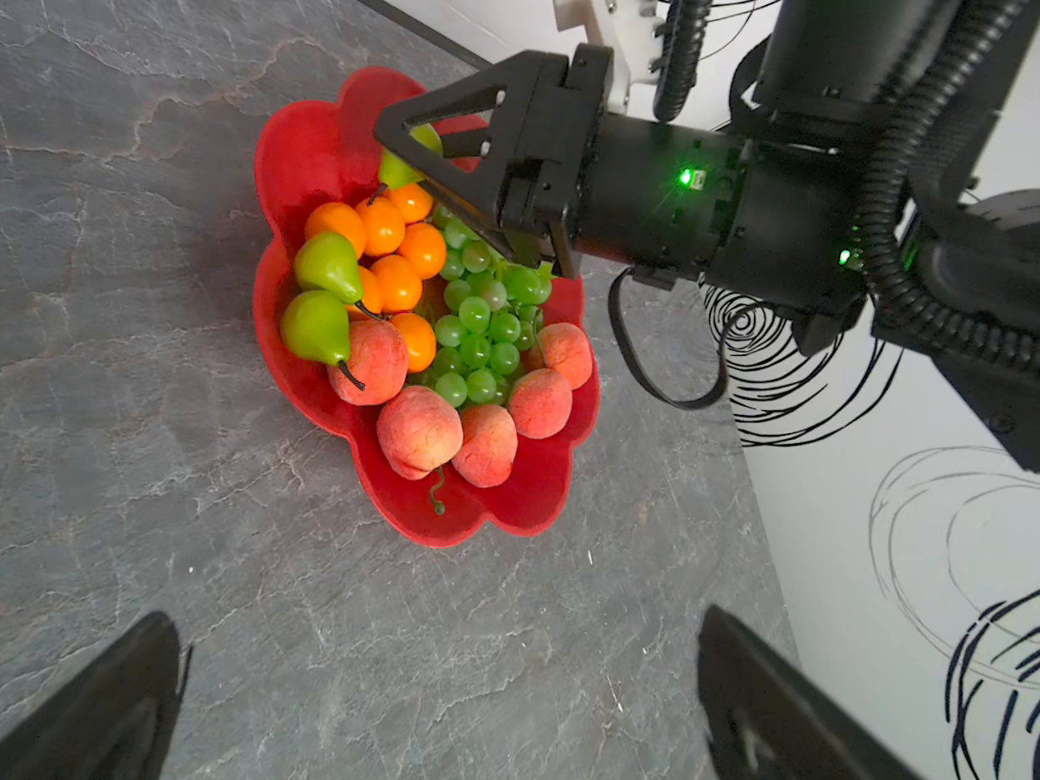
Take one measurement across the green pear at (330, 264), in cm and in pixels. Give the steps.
Actual span ≈ 3.0 cm
Edge pixels: (297, 253), (359, 274)
Span in the image = sqrt((359 - 297)^2 + (274 - 253)^2) = 65 px
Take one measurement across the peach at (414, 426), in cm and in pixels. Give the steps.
Actual span ≈ 3.8 cm
Edge pixels: (391, 400), (444, 462)
Span in the image = sqrt((444 - 391)^2 + (462 - 400)^2) = 82 px
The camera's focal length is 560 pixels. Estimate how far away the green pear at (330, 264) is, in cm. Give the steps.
Depth = focal length * actual span / span in the image = 560 * 3.0 / 65 = 25.8 cm
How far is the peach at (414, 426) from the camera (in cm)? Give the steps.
Depth = focal length * actual span / span in the image = 560 * 3.8 / 82 = 26.0 cm
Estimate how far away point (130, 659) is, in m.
0.081
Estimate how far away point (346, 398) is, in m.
0.264
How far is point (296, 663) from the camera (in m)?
0.246
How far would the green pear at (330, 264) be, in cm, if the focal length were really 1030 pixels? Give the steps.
Depth = focal length * actual span / span in the image = 1030 * 3.0 / 65 = 47.5 cm
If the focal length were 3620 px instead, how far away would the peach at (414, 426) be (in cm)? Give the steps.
Depth = focal length * actual span / span in the image = 3620 * 3.8 / 82 = 167.8 cm
